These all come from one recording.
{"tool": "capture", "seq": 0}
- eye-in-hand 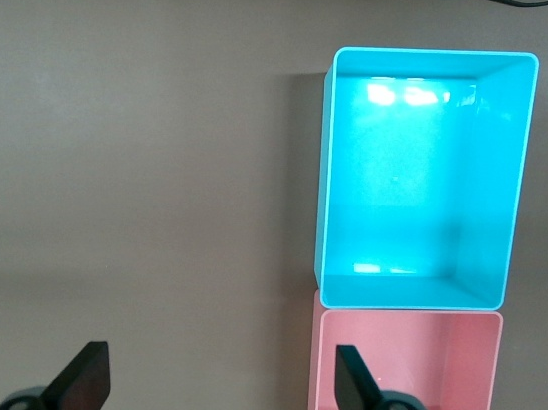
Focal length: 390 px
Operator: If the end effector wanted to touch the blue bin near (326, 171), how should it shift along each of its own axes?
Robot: 11.0 centimeters right, 7.3 centimeters up and 33.5 centimeters forward in the hand's frame.
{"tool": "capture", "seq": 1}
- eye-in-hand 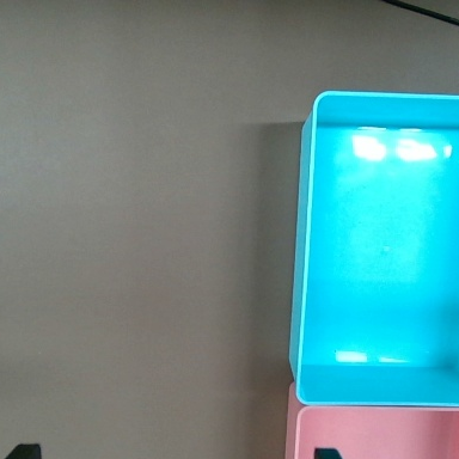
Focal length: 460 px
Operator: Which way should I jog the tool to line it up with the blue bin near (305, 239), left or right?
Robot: Right, that's it.
